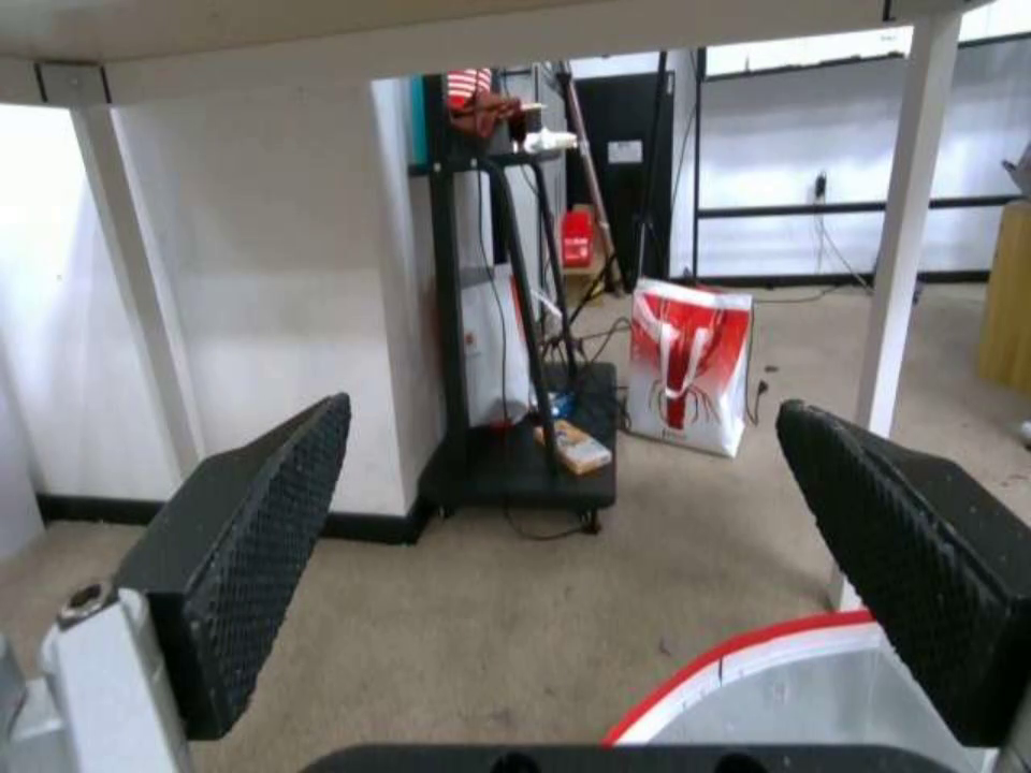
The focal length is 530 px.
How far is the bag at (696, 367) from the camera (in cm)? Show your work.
Actual span: about 26.9 cm
Opposite edges: (631, 364), (746, 371)
Span in pixels = sqrt((746 - 631)^2 + (371 - 364)^2) = 115 px
Depth = focal length * actual span / span in pixels = 530 * 26.9 / 115 = 124.0 cm
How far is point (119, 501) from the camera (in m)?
1.145
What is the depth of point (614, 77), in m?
2.532
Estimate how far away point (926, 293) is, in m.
2.434
